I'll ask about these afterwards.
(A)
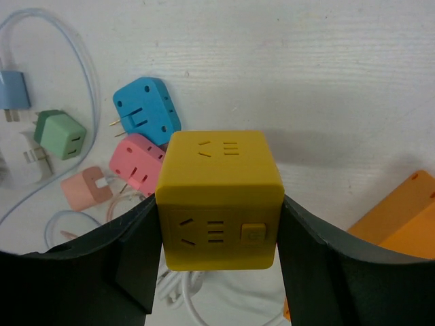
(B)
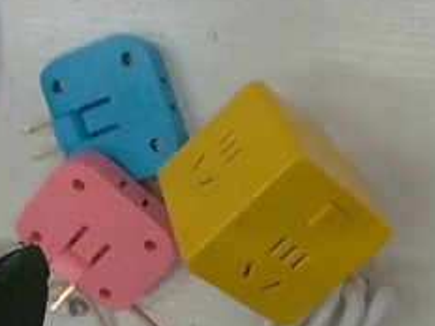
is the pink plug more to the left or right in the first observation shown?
left
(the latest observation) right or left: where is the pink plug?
left
